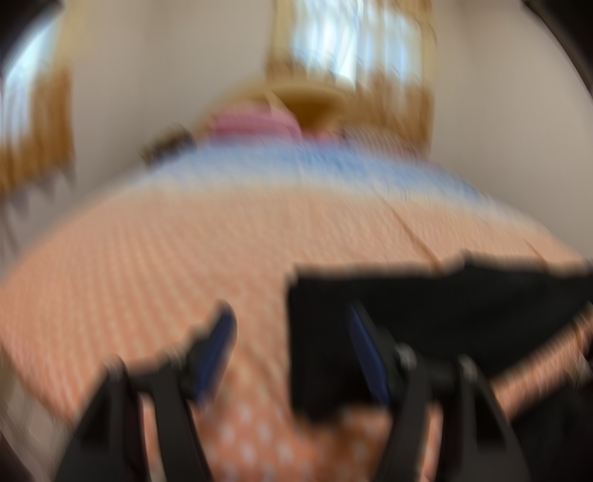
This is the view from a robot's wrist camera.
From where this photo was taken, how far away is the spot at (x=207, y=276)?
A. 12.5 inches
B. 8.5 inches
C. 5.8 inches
B
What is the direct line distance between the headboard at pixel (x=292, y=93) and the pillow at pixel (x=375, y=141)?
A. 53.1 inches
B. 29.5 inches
B
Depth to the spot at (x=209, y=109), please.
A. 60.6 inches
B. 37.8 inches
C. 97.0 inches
A
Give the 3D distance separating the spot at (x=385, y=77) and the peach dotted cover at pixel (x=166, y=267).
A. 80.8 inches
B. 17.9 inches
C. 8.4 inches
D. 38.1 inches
A
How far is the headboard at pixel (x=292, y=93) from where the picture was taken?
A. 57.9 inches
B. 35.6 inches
A
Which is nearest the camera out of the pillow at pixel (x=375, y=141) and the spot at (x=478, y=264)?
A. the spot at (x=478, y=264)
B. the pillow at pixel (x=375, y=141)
A
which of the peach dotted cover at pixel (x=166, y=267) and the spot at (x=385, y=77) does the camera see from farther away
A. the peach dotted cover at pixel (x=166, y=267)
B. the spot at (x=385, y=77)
B
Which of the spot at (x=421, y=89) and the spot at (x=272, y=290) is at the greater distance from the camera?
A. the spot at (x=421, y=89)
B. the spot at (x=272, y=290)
A
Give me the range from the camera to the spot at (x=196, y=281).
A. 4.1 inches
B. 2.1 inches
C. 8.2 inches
C
